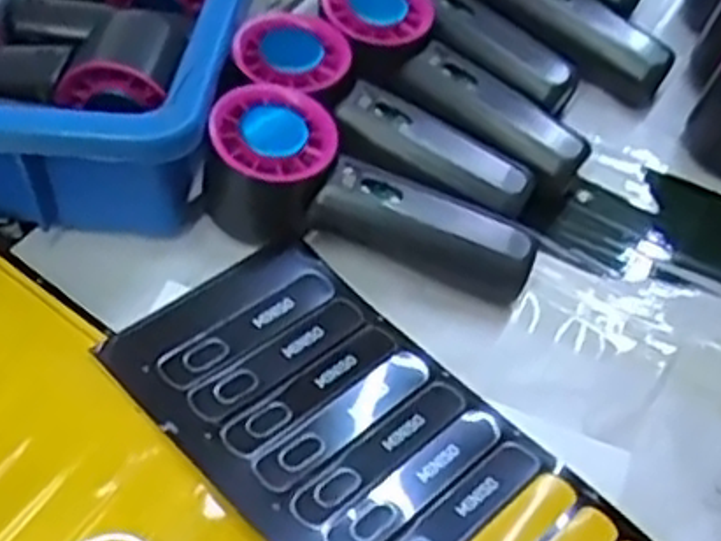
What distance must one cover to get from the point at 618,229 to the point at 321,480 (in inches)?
8.56

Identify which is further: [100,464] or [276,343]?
[276,343]

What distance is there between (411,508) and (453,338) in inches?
3.63

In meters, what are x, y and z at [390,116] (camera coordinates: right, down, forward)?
(0.014, -0.073, 0.477)

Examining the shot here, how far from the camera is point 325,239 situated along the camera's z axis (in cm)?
45.4

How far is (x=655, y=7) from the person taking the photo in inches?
24.99

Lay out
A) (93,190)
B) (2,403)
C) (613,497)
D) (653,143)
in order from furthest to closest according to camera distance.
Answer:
(653,143), (93,190), (613,497), (2,403)

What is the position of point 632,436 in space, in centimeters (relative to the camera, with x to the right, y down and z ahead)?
(11.3, 6.9, 41.8)

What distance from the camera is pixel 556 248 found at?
487 mm

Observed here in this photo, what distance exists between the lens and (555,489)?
390 mm

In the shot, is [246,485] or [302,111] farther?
[302,111]

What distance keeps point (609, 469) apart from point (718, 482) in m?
0.049

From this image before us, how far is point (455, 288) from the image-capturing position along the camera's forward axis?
1.504ft

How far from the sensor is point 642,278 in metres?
0.481

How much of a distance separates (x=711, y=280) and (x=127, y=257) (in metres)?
0.279

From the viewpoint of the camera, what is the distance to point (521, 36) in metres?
0.531

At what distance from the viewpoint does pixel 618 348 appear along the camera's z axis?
1.489 feet

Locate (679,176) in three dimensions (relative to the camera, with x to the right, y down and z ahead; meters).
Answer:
(0.167, -0.049, 0.535)

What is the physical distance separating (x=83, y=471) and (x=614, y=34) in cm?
36.2

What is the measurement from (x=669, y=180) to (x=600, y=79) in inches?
2.63

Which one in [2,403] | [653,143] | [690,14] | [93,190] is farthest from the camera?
[690,14]

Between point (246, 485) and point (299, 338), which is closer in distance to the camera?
point (246, 485)

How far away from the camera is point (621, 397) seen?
0.431m
